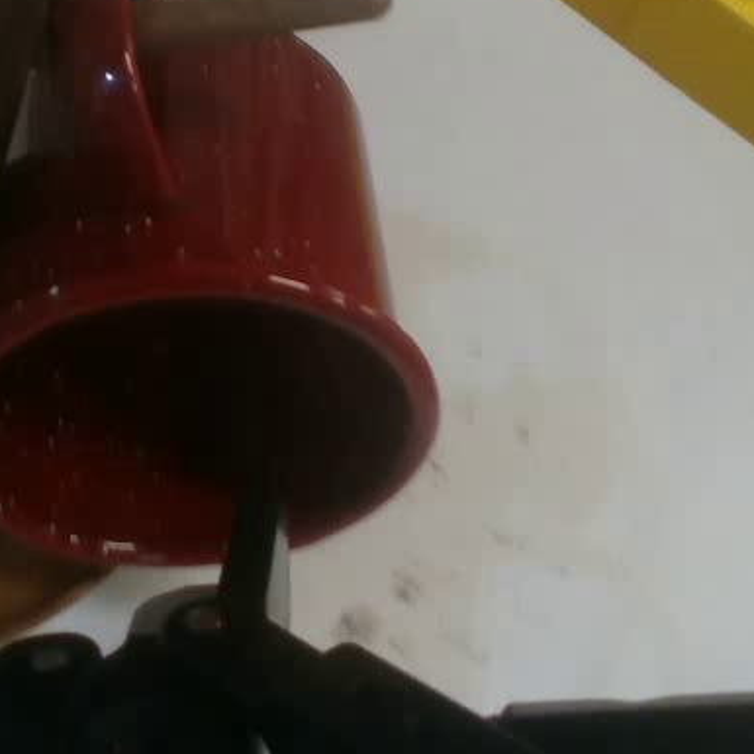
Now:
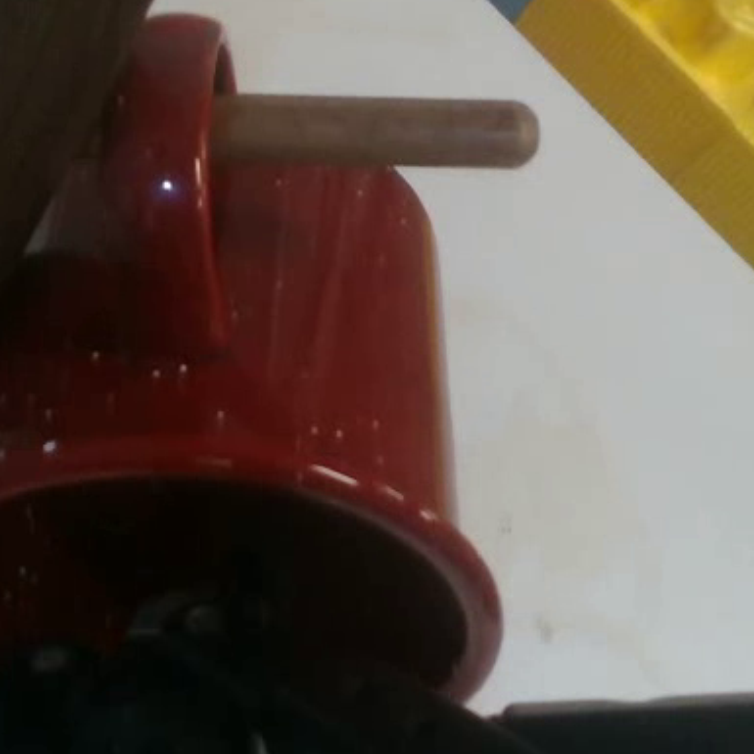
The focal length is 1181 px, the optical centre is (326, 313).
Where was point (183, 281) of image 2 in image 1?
[134, 151]
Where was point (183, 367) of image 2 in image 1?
[148, 220]
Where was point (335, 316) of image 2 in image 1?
[266, 166]
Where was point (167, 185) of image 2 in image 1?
[107, 76]
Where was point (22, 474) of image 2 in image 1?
[38, 316]
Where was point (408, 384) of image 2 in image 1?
[333, 212]
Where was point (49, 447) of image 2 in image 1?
[54, 291]
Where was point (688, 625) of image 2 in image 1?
[649, 410]
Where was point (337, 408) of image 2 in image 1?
[274, 234]
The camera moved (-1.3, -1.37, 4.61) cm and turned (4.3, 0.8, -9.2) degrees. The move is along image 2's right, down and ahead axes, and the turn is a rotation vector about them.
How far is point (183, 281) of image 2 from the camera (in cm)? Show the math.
Same point in image 1: (134, 151)
Lens distortion: small
Without the rotation = (134, 151) rotated by (-4.3, -0.8, 9.2) degrees = (140, 210)
Parallax in y = 210 − 281 = -71 px
Pixels from centre = 210 − 313 = -103 px
Depth = (focal length × move down − pixels from centre × move ahead) ÷ parallax = (1181 × (-1.37) − (-103) × 4.61) ÷ (-71) = (-1617.97 − (-474.83)) ÷ (-71) = -1143.14 ÷ (-71) = 16.1 cm
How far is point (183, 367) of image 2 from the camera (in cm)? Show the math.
Same point in image 1: (148, 220)
Lens distortion: small
Without the rotation = (148, 220) rotated by (-4.3, -0.8, 9.2) degrees = (142, 280)
Parallax in y = 280 − 367 = -87 px
Pixels from centre = 280 − 313 = -33 px
Depth = (focal length × move down − pixels from centre × move ahead) ÷ parallax = (1181 × (-1.37) − (-33) × 4.61) ÷ (-87) = (-1617.97 − (-152.13)) ÷ (-87) = -1465.84 ÷ (-87) = 16.8 cm
